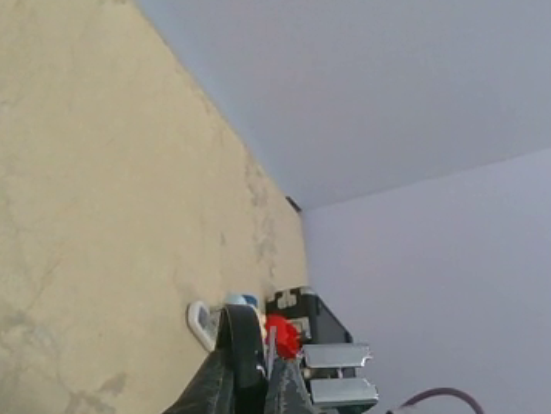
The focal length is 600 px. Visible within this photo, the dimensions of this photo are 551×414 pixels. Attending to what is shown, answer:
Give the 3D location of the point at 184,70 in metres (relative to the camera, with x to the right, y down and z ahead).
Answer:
(-0.100, -0.149, 0.682)

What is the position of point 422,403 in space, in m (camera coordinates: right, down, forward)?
(0.220, 0.295, 0.874)

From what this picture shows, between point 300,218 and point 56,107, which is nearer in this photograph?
point 56,107

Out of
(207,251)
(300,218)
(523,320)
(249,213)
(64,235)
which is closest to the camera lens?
(64,235)

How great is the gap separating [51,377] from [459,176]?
814mm

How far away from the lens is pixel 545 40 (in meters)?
0.752

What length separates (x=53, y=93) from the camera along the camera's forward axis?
1.404ft

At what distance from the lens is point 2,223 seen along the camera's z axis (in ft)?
1.131

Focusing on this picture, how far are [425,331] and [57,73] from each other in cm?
67.9

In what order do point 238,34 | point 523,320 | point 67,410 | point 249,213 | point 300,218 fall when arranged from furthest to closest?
point 300,218 → point 523,320 → point 249,213 → point 238,34 → point 67,410

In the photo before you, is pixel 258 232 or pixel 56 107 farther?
pixel 258 232

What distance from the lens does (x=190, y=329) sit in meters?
0.532

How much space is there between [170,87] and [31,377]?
370mm

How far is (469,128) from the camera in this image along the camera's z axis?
905 mm

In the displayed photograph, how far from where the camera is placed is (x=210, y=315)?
1.795ft

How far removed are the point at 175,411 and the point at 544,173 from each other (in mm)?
980

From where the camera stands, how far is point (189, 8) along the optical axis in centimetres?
65.5

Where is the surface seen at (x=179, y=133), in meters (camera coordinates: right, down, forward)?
(-0.097, -0.073, 0.623)

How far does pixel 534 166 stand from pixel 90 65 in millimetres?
751

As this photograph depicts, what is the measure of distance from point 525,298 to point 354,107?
15.24 inches

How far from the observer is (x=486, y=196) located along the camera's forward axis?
0.983 meters

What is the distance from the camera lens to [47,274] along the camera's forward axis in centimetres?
36.9

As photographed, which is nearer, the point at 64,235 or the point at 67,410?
the point at 67,410
